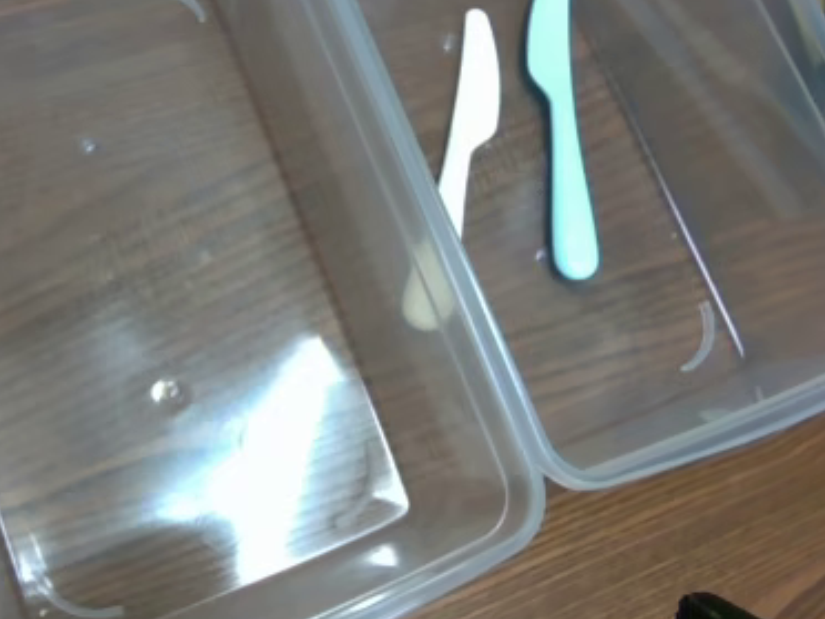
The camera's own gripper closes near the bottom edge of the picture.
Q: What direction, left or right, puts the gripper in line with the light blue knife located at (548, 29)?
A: right
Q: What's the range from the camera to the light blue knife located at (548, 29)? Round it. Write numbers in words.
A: thirty-seven centimetres
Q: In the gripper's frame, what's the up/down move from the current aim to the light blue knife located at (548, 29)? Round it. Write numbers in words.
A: up: six centimetres
